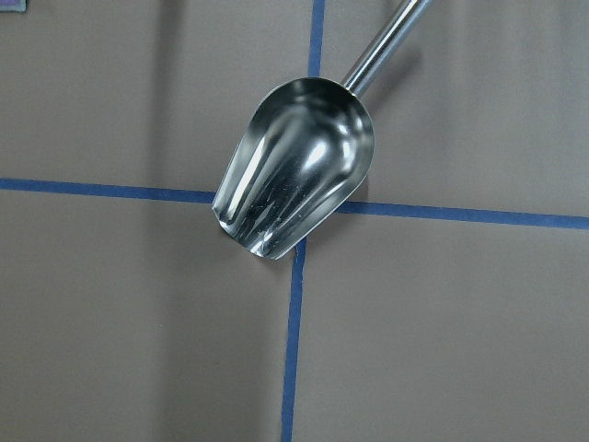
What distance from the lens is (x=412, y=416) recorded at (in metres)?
0.35

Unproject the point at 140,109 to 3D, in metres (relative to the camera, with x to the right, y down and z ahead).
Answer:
(-0.135, -0.096, 0.369)

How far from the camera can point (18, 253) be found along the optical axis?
0.37m

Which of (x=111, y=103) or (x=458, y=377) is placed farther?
(x=111, y=103)

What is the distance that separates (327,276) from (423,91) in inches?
6.85

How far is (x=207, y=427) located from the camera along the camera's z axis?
356 millimetres

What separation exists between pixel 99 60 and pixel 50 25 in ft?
0.19

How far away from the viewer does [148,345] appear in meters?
0.36

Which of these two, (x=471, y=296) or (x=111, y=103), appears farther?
(x=111, y=103)

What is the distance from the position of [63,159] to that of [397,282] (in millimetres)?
305

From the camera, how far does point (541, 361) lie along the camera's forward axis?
342mm

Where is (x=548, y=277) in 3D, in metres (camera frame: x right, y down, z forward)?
(0.204, 0.047, 0.344)

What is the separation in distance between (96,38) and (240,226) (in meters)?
0.21

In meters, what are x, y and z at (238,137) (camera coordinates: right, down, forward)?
(-0.049, -0.070, 0.363)

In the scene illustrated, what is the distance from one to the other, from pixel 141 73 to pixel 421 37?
0.24m

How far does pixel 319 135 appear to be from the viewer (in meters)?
0.33

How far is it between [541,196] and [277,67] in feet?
0.80

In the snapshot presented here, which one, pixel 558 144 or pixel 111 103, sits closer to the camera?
pixel 558 144

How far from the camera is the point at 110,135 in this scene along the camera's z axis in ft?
1.21

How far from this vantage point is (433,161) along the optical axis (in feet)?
1.16

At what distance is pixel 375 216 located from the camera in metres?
0.35
